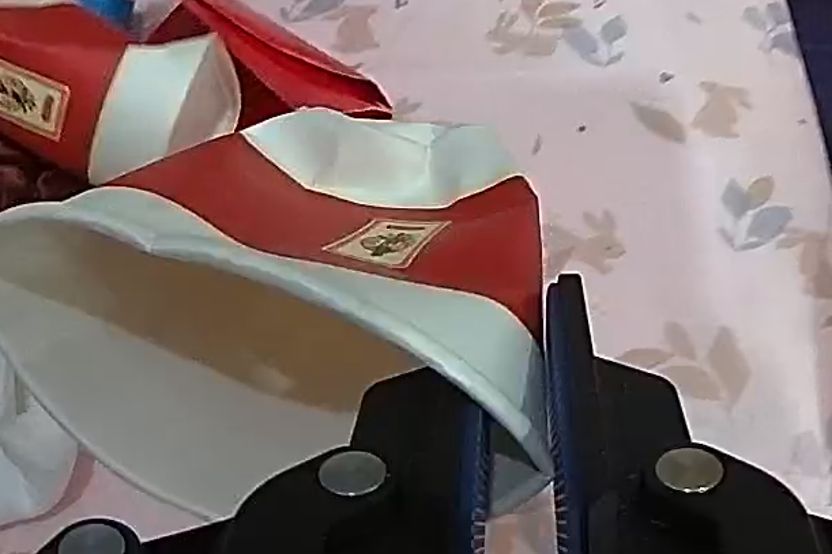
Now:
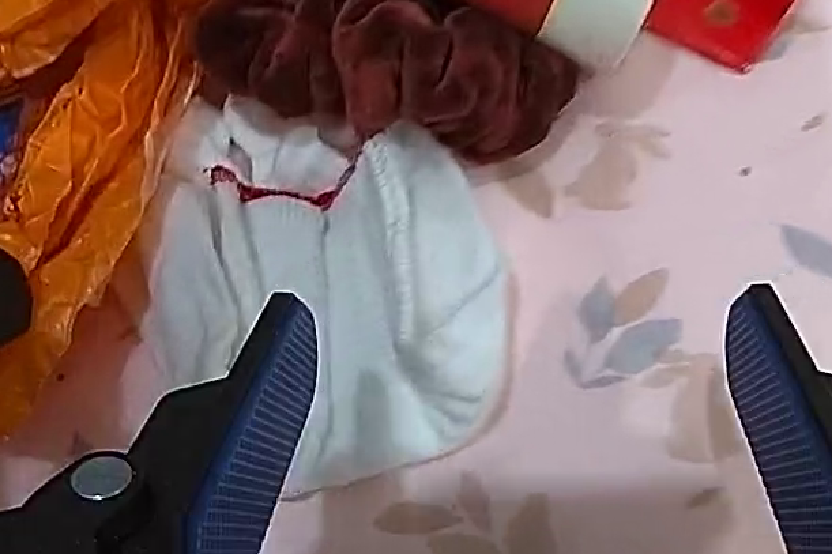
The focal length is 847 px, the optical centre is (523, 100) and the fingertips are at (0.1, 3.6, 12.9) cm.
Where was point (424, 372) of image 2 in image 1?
[10, 449]
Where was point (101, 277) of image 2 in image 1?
out of view
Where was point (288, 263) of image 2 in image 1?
out of view
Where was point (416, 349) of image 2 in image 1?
[0, 431]
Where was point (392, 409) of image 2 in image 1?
out of view
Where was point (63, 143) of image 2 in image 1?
out of view
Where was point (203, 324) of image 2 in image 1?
out of view
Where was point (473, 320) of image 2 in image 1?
[45, 412]
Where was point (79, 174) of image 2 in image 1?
out of view
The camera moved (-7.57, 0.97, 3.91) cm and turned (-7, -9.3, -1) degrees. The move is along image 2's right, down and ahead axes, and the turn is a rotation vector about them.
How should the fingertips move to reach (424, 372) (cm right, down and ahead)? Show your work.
Same point in image 1: (10, 449)
Lens distortion: too large to triangulate
Depth: about 15.3 cm
Right of the camera: about -1.9 cm
Down from the camera: about 5.1 cm
From the fingertips = (right, down, depth) - fingertips = (-1.9, 5.1, 15.3) - (0.1, 3.6, 12.9) = (-2.0, 1.5, 2.4) cm
Between the fingers? no
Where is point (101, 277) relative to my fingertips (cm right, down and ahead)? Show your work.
Same point in image 1: out of view, so can't triangulate
Depth: about 15.5 cm
Right of the camera: about -8.6 cm
Down from the camera: about 3.6 cm
From the fingertips = (right, down, depth) - fingertips = (-8.6, 3.6, 15.5) - (0.1, 3.6, 12.9) = (-8.7, 0.0, 2.6) cm
Between the fingers? no
